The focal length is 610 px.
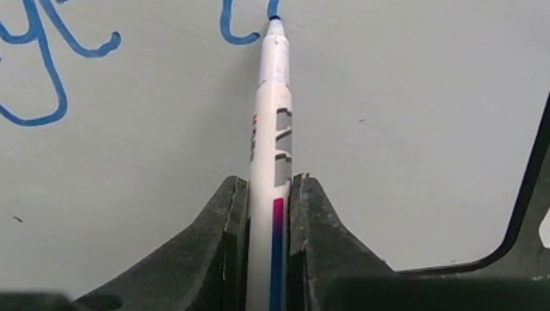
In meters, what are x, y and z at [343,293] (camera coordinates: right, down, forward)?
(0.005, 0.009, 0.040)

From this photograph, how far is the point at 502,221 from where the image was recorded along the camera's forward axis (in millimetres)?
253

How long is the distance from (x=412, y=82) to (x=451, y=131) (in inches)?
1.14

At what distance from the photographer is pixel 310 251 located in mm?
96

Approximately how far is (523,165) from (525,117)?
0.03 m

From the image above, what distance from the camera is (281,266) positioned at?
124mm

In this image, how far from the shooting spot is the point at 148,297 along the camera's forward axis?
0.08 metres

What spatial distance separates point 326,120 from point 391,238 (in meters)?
0.07

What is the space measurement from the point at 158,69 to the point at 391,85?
0.08 metres

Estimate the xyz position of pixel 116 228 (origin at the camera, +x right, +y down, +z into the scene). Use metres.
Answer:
(-0.060, 0.028, 0.238)

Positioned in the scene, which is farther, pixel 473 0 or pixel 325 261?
pixel 473 0

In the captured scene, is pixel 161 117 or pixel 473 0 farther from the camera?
pixel 161 117

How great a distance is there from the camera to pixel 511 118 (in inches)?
8.42

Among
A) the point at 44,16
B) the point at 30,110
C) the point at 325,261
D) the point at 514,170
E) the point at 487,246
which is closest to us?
the point at 325,261

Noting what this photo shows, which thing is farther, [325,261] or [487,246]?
[487,246]

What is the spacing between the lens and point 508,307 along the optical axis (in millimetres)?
33

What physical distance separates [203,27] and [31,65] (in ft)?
0.18

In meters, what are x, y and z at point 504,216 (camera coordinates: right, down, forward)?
(0.095, 0.025, 0.250)

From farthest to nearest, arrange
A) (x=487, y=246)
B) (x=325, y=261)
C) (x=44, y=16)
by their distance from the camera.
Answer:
(x=487, y=246), (x=44, y=16), (x=325, y=261)

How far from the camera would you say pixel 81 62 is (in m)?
0.19

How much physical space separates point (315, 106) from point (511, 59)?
0.218ft

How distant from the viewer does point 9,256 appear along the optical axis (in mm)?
243

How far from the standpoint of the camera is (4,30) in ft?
0.58
